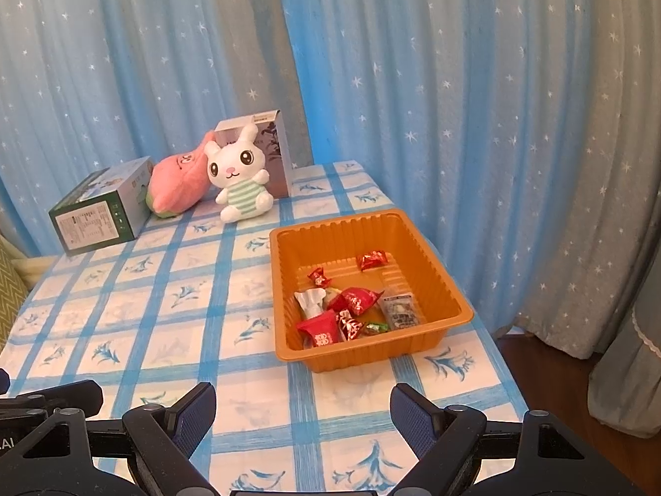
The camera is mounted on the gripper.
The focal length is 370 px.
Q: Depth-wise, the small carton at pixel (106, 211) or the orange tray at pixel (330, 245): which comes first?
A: orange tray
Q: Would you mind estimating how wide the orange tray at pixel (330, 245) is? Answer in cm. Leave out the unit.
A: 21.6
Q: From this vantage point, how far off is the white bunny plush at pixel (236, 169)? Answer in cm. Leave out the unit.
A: 69.1
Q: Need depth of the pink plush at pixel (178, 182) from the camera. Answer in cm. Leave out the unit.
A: 77.5
